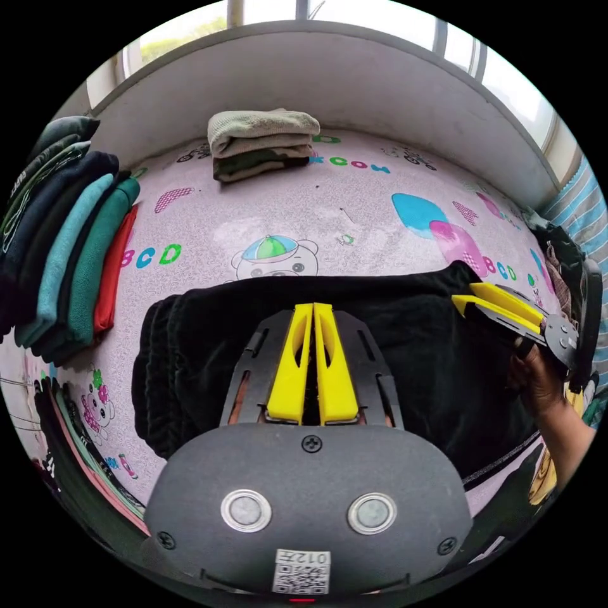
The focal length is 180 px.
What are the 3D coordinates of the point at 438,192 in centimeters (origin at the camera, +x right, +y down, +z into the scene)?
(38.1, -33.2, 36.0)

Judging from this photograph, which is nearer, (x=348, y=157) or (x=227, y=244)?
(x=227, y=244)

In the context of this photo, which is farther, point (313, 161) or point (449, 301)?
point (313, 161)

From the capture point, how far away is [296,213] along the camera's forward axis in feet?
0.940

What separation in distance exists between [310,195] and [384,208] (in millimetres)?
151

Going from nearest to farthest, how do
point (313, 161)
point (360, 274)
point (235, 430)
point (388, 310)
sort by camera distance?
point (235, 430), point (388, 310), point (360, 274), point (313, 161)

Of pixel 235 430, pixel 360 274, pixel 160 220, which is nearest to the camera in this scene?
pixel 235 430

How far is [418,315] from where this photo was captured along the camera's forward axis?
8.03 inches

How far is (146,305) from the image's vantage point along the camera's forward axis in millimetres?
219

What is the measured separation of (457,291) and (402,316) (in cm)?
12.6

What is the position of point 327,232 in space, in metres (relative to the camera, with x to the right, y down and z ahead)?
(0.035, -0.124, 0.272)

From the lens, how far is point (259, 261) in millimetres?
249

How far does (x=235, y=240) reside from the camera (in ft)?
0.864

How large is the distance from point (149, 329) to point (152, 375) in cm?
5.0

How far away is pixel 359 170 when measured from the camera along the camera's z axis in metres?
0.360

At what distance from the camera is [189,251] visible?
25.7cm

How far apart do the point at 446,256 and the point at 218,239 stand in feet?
1.360

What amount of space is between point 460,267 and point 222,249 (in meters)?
0.407

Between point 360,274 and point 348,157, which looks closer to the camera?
point 360,274

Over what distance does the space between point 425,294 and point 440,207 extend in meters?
0.313

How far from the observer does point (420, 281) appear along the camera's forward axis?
22.2 centimetres

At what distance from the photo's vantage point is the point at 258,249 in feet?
0.841

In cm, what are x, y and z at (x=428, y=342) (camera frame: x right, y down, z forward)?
(15.1, 4.2, 18.8)
